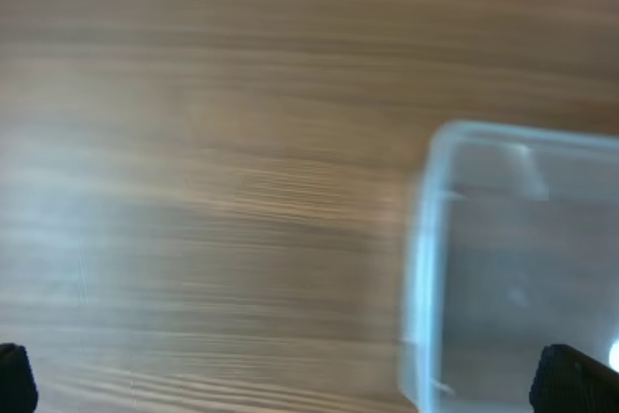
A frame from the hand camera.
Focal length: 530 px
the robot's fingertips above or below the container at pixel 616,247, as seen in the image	below
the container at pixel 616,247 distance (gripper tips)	40.5 cm
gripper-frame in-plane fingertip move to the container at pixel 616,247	right by 25.5 cm, down by 15.2 cm
